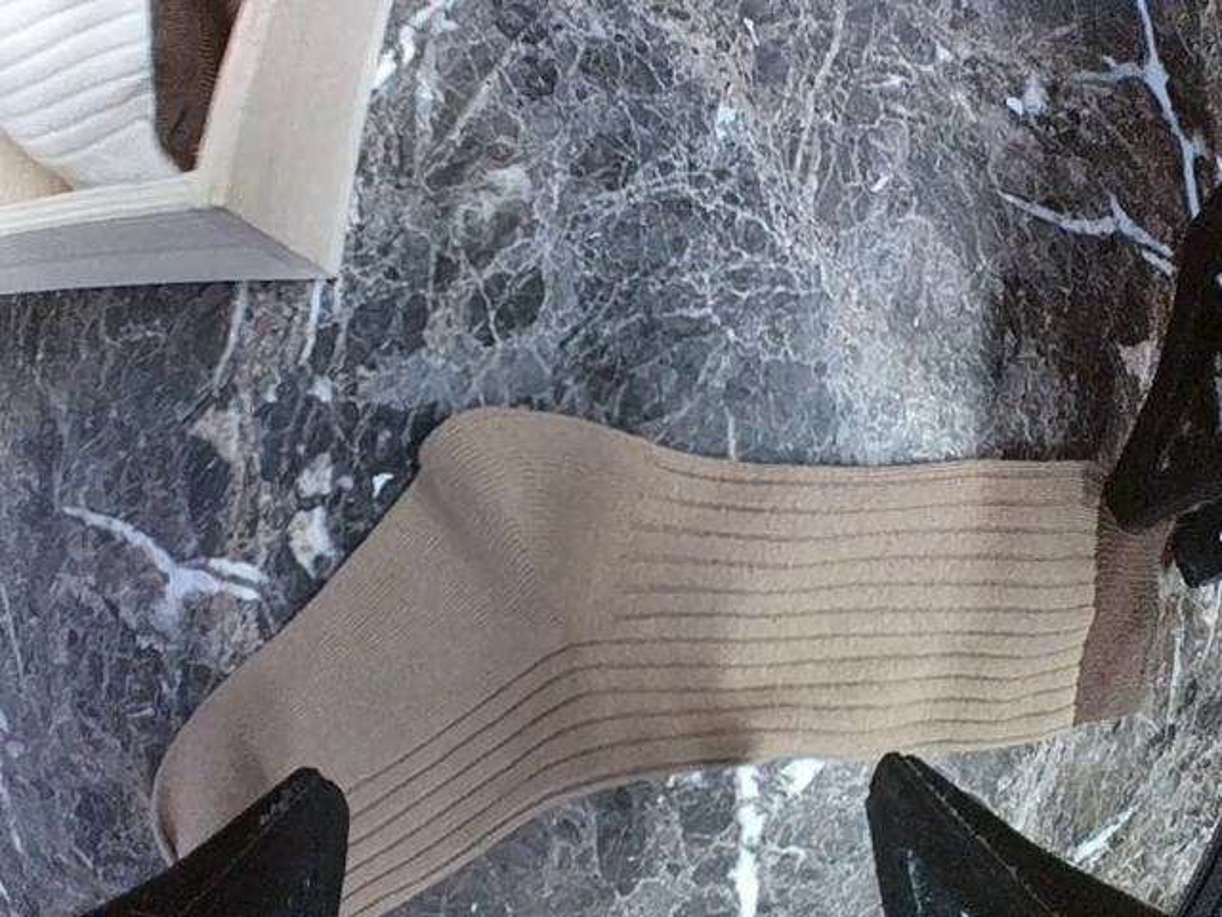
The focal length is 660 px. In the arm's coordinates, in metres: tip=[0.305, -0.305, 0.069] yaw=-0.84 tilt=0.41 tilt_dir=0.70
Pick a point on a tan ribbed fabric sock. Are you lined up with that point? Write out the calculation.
Tan ribbed fabric sock: pixel (583, 610)
Going straight down, the gripper lands at: (605, 697)
Error right in the image ≈ -0.005 m
Error up in the image ≈ 0.021 m
Image right, in the arm's axes = (cos(yaw), sin(yaw)) = (cos(-0.84), sin(-0.84)) = (0.667, -0.745)
Image up, in the arm's axes = (-sin(yaw), cos(yaw)) = (0.745, 0.667)
Move = error right × image right + error up × image up = -0.005 × (0.667, -0.745) + 0.021 × (0.745, 0.667) = (0.012, 0.018) m
New position = tip + move = (0.305, -0.305) + (0.012, 0.018) = (0.317, -0.287) m
Length of the move = √(0.012² + 0.018²) = 0.022 m
Lined up (within 0.02 m)? 0.022 ≥ 0.02, so no
